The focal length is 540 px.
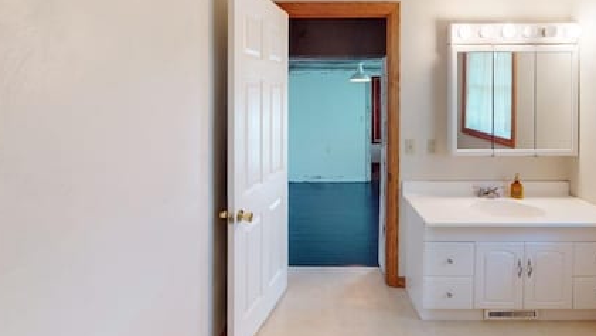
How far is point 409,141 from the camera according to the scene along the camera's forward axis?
381 cm

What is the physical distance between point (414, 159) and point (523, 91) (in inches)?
35.0

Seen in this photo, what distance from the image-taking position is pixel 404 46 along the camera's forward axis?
3774 millimetres

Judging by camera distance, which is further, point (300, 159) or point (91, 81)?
point (300, 159)

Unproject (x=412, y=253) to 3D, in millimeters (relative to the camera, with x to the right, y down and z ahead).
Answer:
(774, 573, 3588)

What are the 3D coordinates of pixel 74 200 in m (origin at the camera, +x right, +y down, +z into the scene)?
(-0.53, 0.08, 1.32)

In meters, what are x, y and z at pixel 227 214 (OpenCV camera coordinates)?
(-0.33, 0.22, 2.56)

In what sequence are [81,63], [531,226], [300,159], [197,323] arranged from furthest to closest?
[300,159] > [531,226] > [197,323] > [81,63]

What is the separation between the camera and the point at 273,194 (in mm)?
3298

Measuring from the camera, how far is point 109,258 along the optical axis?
1.51 m

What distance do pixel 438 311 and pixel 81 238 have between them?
95.0 inches

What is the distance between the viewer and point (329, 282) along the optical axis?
13.2ft

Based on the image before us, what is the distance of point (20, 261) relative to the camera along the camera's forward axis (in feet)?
3.62

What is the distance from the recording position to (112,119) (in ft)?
5.04

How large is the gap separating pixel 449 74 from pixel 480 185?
81 cm

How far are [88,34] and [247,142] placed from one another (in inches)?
54.9

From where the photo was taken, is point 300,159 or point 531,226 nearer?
point 531,226

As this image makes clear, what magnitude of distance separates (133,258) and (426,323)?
2060 millimetres

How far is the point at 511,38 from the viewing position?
3668mm

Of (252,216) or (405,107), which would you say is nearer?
(252,216)

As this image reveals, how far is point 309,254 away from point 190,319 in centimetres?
268

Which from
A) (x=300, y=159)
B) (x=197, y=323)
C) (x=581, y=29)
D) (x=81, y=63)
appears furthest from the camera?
(x=300, y=159)

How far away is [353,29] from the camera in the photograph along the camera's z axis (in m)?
4.74
